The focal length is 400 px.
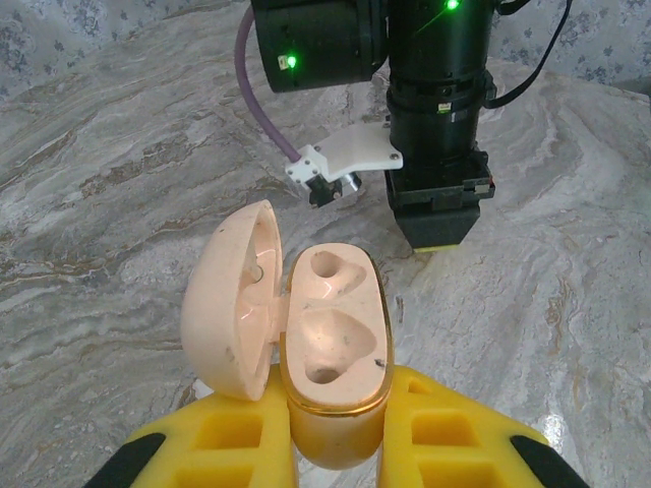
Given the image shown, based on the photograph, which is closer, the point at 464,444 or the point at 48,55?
the point at 464,444

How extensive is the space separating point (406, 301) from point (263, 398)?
250 mm

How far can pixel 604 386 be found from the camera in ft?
0.903

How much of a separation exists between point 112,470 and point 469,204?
24.4 centimetres

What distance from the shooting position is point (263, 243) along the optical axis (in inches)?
3.55

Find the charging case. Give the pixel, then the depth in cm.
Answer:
(334,336), 8.0 cm

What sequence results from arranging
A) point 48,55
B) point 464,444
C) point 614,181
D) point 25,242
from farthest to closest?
1. point 48,55
2. point 614,181
3. point 25,242
4. point 464,444

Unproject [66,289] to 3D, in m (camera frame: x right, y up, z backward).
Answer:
(-0.197, -0.035, -0.303)

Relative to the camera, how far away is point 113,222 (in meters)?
0.348

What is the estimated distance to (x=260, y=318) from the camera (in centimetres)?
7.9

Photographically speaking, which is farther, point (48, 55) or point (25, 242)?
point (48, 55)

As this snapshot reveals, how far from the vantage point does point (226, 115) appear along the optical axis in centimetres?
45.6

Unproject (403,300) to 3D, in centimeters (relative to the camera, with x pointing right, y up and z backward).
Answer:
(6.3, -4.4, -31.2)

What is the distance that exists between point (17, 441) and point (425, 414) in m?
0.275

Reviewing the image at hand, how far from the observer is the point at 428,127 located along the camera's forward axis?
23.0cm

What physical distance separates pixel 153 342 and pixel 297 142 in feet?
0.822

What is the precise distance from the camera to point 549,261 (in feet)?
1.128

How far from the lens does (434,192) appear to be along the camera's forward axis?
0.245 meters
